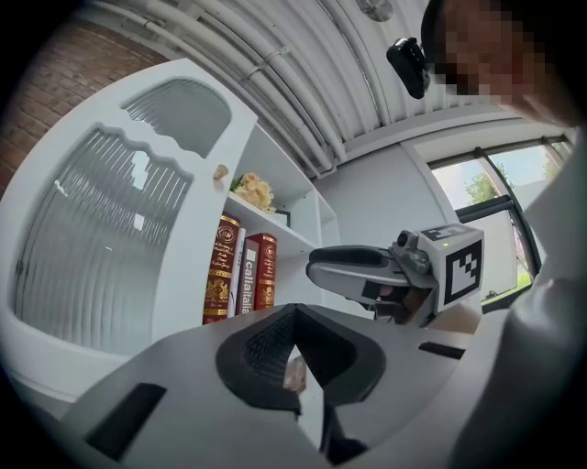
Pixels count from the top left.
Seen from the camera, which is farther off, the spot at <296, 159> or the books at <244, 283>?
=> the spot at <296, 159>
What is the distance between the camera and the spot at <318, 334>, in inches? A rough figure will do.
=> 3 in
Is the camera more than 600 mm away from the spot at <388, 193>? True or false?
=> true
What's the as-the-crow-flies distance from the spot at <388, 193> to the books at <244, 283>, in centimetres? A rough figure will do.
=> 123 cm
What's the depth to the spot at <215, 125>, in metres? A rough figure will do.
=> 0.23 m
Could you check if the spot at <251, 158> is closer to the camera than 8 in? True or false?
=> false
